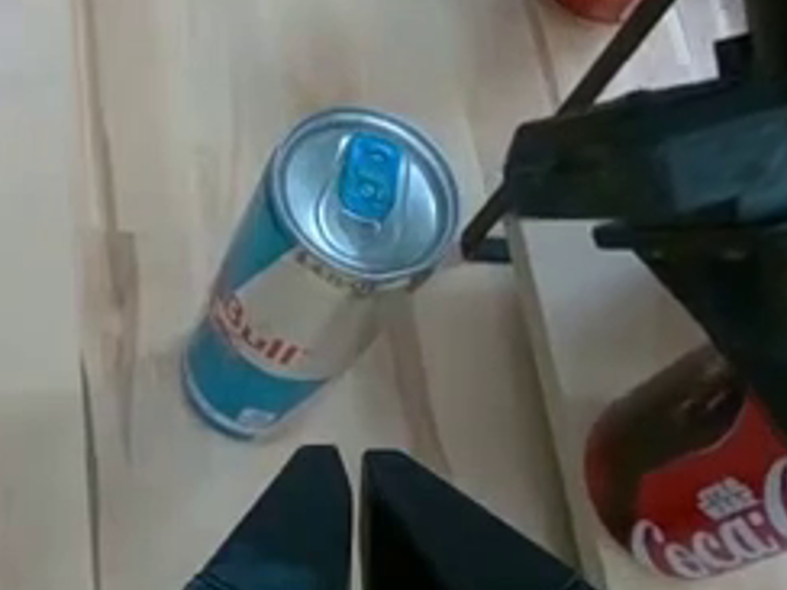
Query: Suppose the Coca-Cola can near (707, 494) gets nudged to the right in the picture; would it end up more centred?
(a) yes (b) no
Result: (b)
Query: Counting objects from the left edge of the photo, would the blue-and-silver can near (349, 224) be counted before the Coca-Cola can near (707, 494)?
(a) no (b) yes
Result: (b)
